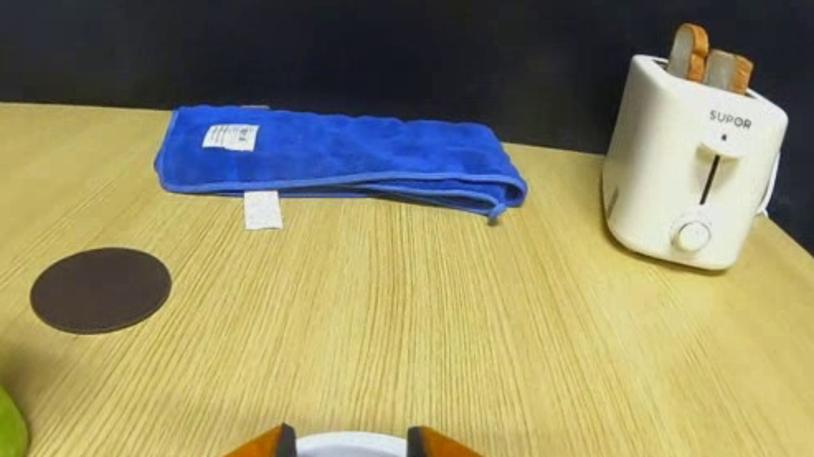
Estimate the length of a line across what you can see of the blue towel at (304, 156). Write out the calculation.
Real size ≈ 36.2 cm
Edges: (162, 144), (517, 174)
Apparent size = √((517 − 162)² + (174 − 144)²) = 356 px
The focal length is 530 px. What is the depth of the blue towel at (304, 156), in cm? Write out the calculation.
Distance from the camera = focal length × real size / apparent size = 530 × 36.2 / 356 = 53.9 cm
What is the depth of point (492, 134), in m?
0.63
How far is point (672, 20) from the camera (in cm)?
51.4
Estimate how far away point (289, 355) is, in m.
0.29
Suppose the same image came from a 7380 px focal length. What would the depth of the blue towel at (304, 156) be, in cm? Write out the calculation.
Distance from the camera = focal length × real size / apparent size = 7380 × 36.2 / 356 = 750.4 cm
